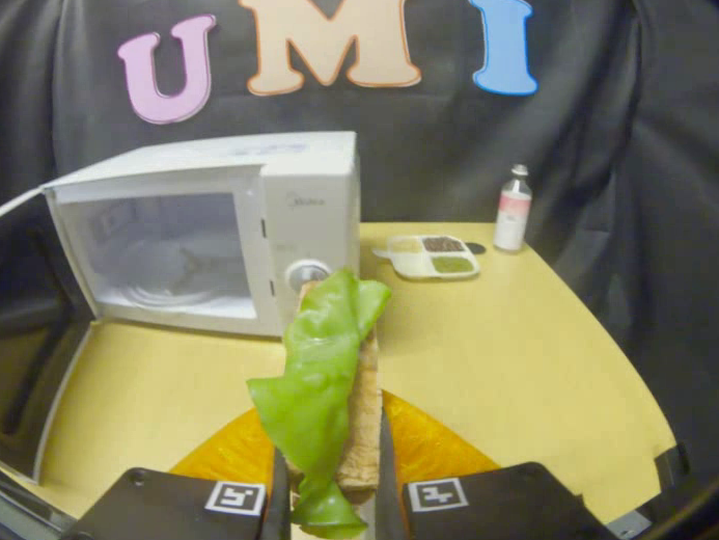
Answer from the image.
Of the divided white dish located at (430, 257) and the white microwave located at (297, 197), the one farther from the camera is the divided white dish.
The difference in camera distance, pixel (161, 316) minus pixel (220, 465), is 33.1 centimeters.
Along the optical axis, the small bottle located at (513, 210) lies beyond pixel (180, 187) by 29.2 centimeters.
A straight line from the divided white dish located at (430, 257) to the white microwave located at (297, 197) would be 37.6 centimeters long.
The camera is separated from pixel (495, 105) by 59.6 centimeters.
